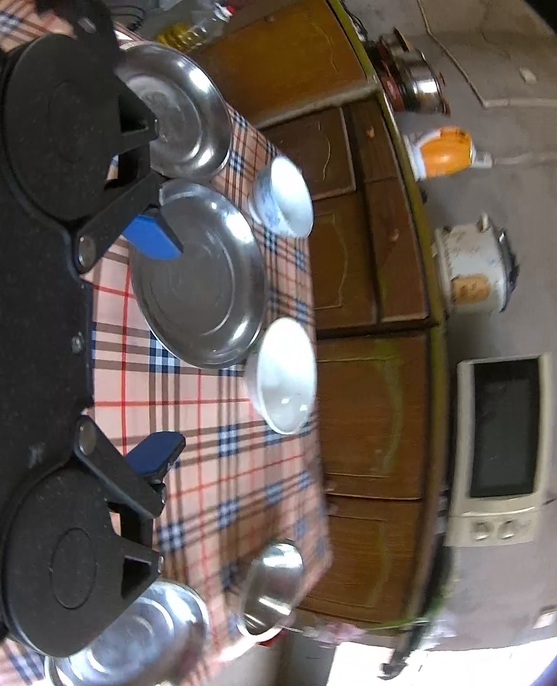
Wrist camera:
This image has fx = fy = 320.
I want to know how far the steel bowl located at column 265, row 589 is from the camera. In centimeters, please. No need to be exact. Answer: roughly 39 centimetres
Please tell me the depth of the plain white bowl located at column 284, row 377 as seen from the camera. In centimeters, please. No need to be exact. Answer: roughly 47 centimetres
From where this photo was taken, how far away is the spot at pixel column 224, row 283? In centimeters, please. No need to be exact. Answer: roughly 40 centimetres
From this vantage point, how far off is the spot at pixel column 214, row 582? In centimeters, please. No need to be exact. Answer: roughly 33 centimetres
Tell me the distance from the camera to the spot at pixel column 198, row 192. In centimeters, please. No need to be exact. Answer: roughly 34 centimetres
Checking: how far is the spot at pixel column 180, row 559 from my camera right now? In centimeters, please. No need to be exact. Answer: roughly 30 centimetres
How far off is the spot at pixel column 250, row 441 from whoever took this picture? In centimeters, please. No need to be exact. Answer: roughly 42 centimetres
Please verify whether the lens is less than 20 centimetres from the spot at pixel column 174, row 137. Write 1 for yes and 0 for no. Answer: 0
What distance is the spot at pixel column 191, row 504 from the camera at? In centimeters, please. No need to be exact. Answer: roughly 32 centimetres
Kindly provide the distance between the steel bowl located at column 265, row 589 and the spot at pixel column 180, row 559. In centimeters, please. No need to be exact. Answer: roughly 20 centimetres
